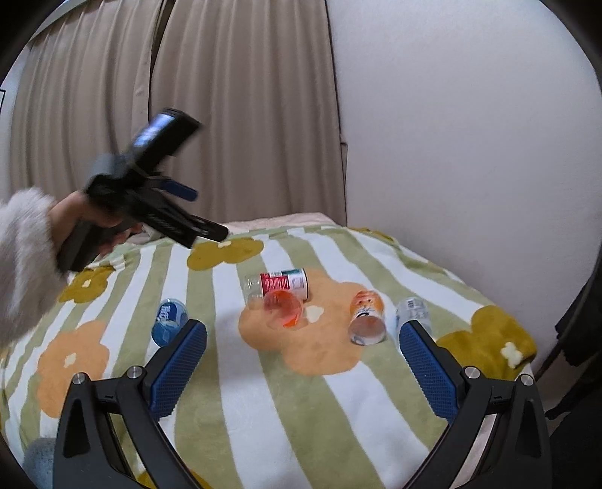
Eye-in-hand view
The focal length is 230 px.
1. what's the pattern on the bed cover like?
it has green and white stripes with big orange and mustard flowers on it.
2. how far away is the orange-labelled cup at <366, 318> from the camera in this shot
About 12.5 inches.
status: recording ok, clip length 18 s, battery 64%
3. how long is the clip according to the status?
18 s
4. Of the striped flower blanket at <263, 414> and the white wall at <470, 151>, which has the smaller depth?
Pretty sure it's the striped flower blanket.
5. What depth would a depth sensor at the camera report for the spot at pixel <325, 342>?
Around 13.3 inches.
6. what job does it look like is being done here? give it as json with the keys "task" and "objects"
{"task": "picking up or sorting with hand-held grippers", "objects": "cups"}
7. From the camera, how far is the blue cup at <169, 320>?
That's 12.8 inches.
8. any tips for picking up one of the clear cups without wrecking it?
close the jaws gently around its sides and stop as soon as it's held, since it could get squashed or slip.
